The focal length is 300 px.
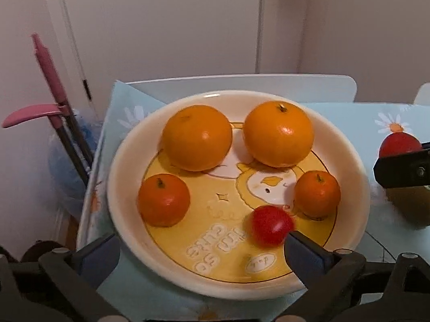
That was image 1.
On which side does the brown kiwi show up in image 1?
right
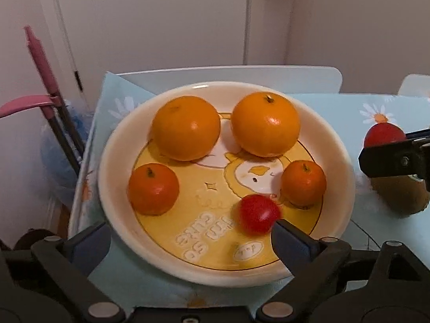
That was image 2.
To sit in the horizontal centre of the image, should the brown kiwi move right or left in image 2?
left
